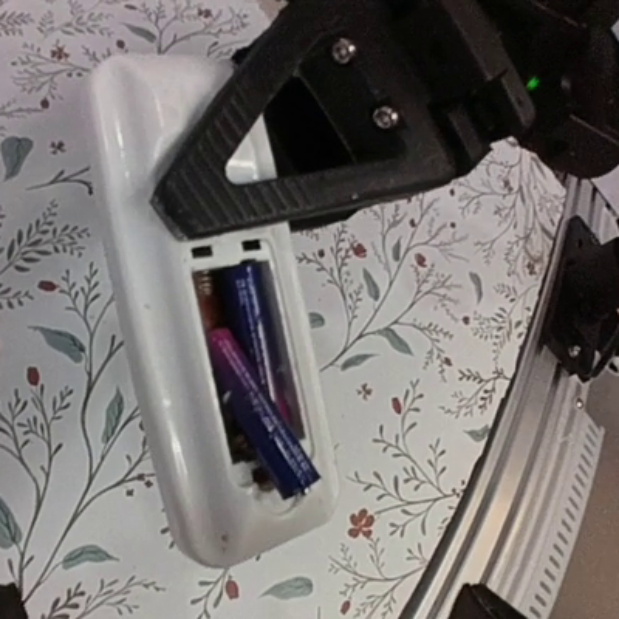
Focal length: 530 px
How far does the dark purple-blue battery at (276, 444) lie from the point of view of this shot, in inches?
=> 4.7 inches
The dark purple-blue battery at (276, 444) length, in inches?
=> 1.7 inches
